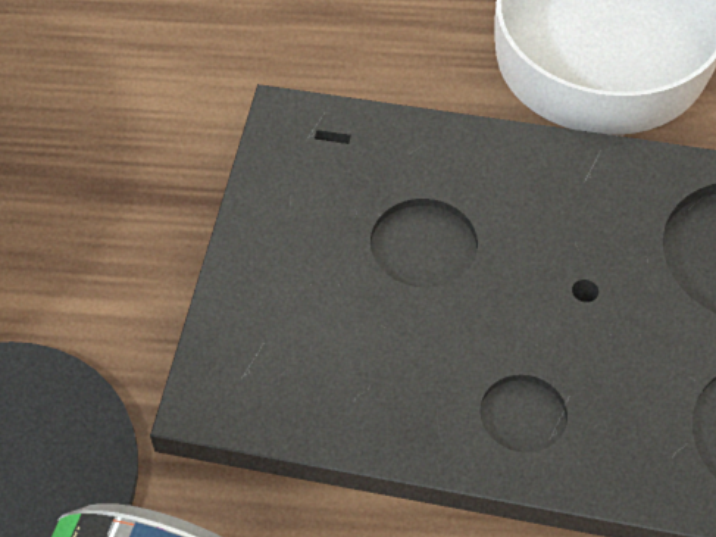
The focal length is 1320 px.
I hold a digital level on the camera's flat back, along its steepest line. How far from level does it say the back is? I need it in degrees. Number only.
33

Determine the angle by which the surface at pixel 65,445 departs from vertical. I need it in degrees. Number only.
90

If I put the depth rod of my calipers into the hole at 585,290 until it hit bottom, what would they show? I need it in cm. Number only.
0.8

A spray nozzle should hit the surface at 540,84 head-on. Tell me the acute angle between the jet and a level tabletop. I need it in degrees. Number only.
1

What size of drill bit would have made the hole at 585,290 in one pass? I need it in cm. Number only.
0.8

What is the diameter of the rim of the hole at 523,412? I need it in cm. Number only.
2.5

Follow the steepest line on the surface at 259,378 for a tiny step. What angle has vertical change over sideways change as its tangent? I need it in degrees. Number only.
0

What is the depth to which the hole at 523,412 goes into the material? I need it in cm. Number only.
0.4

